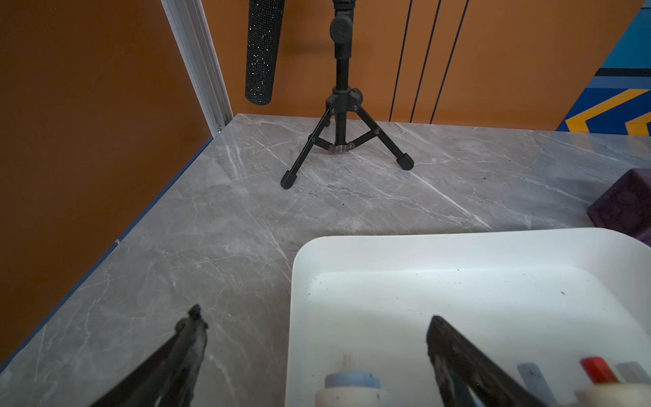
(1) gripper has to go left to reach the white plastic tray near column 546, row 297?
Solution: no
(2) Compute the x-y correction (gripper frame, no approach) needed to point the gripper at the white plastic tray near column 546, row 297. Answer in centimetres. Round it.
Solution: right 19, then down 6
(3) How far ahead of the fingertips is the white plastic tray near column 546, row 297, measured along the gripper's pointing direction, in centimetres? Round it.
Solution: 7
